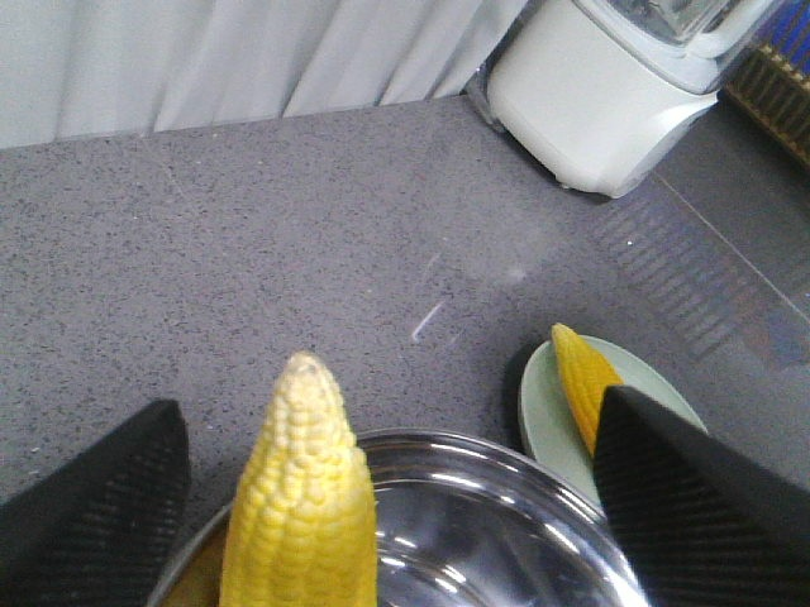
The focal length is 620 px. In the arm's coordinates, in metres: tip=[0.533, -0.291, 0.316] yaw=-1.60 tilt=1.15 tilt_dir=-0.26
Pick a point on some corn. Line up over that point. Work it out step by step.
Corn: pixel (301, 540)
Spot straight below the gripper: (288, 519)
Gap right in the image ≈ 0.005 m
Gap up in the image ≈ -0.004 m
Image right, in the arm's axes = (cos(yaw), sin(yaw)) = (cos(-1.60), sin(-1.60)) = (-0.029, -1.000)
Image up, in the arm's axes = (-sin(yaw), cos(yaw)) = (1.000, -0.029)
Move = gap right × image right + gap up × image up = 0.005 × (-0.029, -1.000) + (-0.004) × (1.000, -0.029) = (-0.004, -0.005) m
New position = tip + move = (0.533, -0.291) + (-0.004, -0.005) = (0.529, -0.296) m
Length of the move = √((-0.004)² + (-0.005)²) = 0.006 m
Lined up before moving (within 0.02 m)? 0.006 < 0.02, so yes
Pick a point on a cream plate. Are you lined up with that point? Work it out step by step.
Cream plate: pixel (552, 441)
Spot straight below the gripper: (288, 519)
Gap right in the image ≈ 0.252 m
Gap up in the image ≈ 0.146 m
Image right, in the arm's axes = (cos(yaw), sin(yaw)) = (cos(-1.60), sin(-1.60)) = (-0.029, -1.000)
Image up, in the arm's axes = (-sin(yaw), cos(yaw)) = (1.000, -0.029)
Move = gap right × image right + gap up × image up = 0.252 × (-0.029, -1.000) + 0.146 × (1.000, -0.029) = (0.139, -0.256) m
New position = tip + move = (0.533, -0.291) + (0.139, -0.256) = (0.672, -0.547) m
Length of the move = √(0.139² + (-0.256)²) = 0.291 m
Lined up (within 0.02 m)? 0.291 ≥ 0.02, so no
